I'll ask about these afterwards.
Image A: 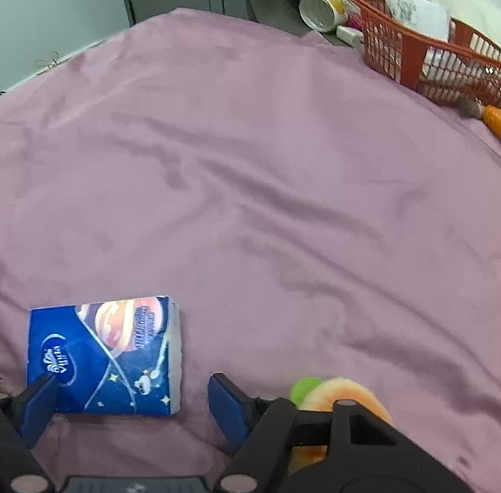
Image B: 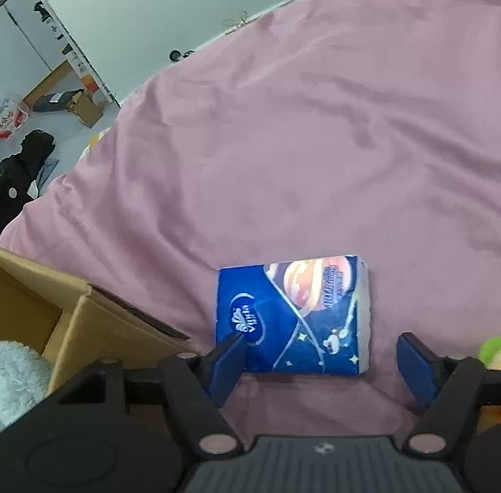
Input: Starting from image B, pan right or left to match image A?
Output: right
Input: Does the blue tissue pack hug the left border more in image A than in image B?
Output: yes
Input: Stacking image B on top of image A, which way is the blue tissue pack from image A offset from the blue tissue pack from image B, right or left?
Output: left
